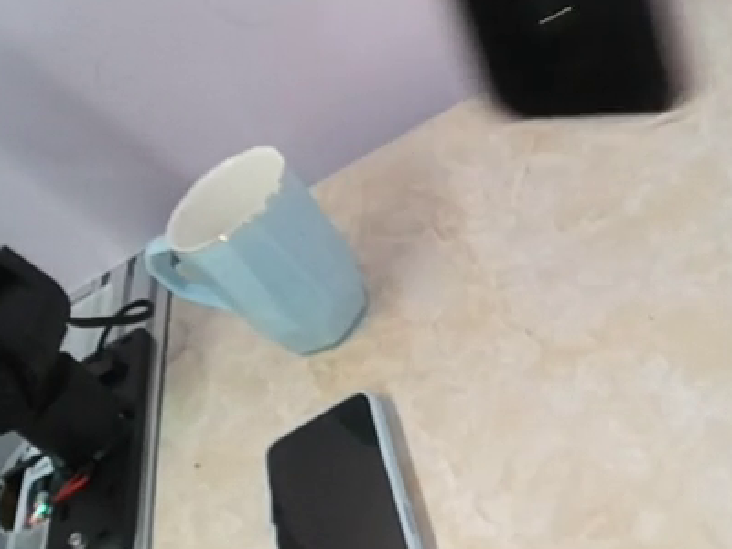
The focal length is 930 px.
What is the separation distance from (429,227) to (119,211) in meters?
0.304

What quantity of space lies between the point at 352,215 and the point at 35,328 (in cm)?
23.4

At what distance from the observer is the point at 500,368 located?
48.7cm

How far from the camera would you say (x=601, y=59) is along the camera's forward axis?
246 millimetres

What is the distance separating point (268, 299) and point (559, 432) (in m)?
0.188

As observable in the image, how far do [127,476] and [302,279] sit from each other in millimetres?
176

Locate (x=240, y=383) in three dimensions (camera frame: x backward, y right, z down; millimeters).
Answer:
(-599, -81, 70)

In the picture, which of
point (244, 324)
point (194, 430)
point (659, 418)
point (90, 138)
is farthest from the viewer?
point (90, 138)

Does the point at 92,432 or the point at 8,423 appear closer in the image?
the point at 8,423

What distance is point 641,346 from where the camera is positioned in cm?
44.5

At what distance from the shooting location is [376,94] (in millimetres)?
734

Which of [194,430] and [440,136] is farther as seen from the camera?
[440,136]

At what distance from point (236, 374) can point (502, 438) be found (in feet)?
0.713

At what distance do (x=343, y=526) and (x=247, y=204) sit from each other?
20.8 centimetres

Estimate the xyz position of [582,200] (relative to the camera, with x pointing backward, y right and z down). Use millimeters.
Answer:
(-544, 129, -44)

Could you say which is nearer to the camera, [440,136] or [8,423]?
[8,423]

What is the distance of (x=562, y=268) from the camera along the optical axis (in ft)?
1.687

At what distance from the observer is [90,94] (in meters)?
0.714

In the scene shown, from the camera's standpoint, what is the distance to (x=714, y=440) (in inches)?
15.27

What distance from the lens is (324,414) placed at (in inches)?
20.37

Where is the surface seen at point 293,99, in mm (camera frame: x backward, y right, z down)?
(-731, -57, -138)

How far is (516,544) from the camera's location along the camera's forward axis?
0.407m

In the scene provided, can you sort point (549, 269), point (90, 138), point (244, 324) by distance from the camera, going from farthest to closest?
point (90, 138), point (244, 324), point (549, 269)
